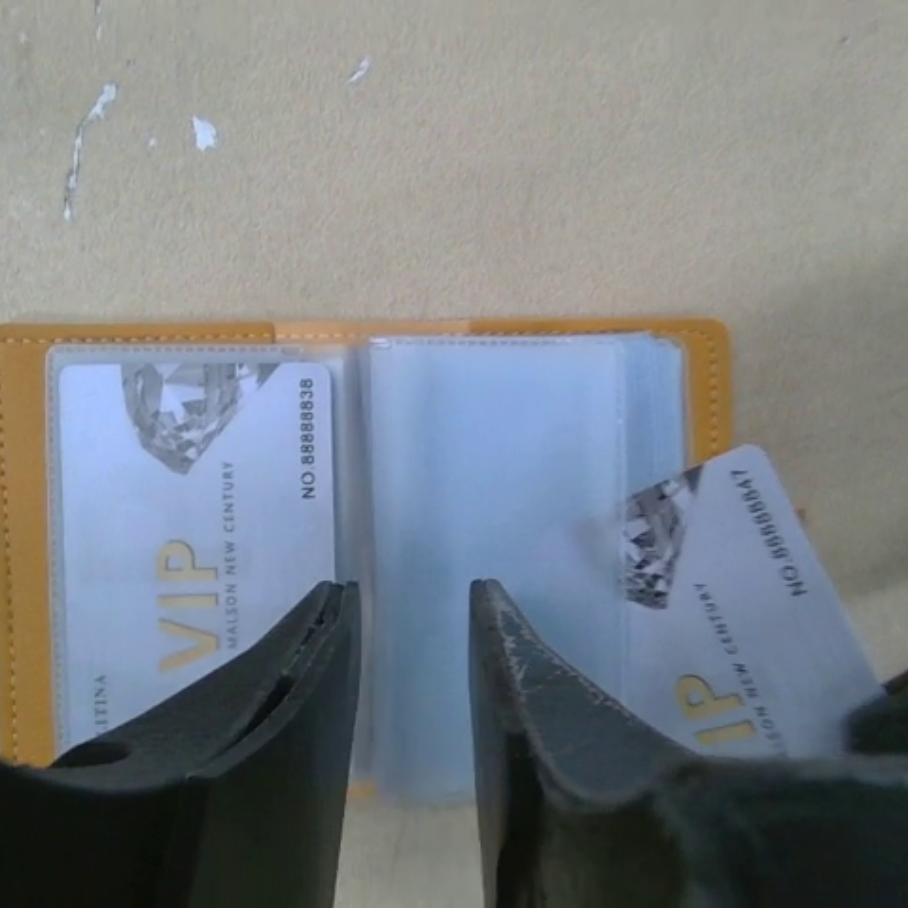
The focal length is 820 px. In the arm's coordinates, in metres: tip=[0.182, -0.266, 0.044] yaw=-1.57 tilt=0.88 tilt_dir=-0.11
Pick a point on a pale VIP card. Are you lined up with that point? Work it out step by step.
Pale VIP card: pixel (193, 534)
Going straight down, the gripper lands at: (402, 584)
Gap right in the image ~ -0.043 m
Gap up in the image ~ 0.011 m
Image right, in the arm's axes = (cos(yaw), sin(yaw)) = (cos(-1.57), sin(-1.57)) = (0.001, -1.000)
Image up, in the arm's axes = (-sin(yaw), cos(yaw)) = (1.000, 0.001)
Move = gap right * image right + gap up * image up = -0.043 * (0.001, -1.000) + 0.011 * (1.000, 0.001) = (0.011, 0.043) m
Target = tip + move = (0.182, -0.266) + (0.011, 0.043) = (0.193, -0.223) m
Length of the move = sqrt(0.011**2 + 0.043**2) = 0.044 m
Lined up (within 0.02 m)? 0.044 >= 0.02, so no
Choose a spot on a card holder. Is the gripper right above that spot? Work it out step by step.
Card holder: pixel (674, 349)
Going straight down, the gripper lands at: (402, 584)
Gap right in the image ~ 0.058 m
Gap up in the image ~ 0.050 m
Image right, in the arm's axes = (cos(yaw), sin(yaw)) = (cos(-1.57), sin(-1.57)) = (0.001, -1.000)
Image up, in the arm's axes = (-sin(yaw), cos(yaw)) = (1.000, 0.001)
Move = gap right * image right + gap up * image up = 0.058 * (0.001, -1.000) + 0.050 * (1.000, 0.001) = (0.050, -0.058) m
Target = tip + move = (0.182, -0.266) + (0.050, -0.058) = (0.232, -0.324) m
Length of the move = sqrt(0.050**2 + (-0.058)**2) = 0.077 m
Lined up (within 0.02 m)? 0.077 >= 0.02, so no
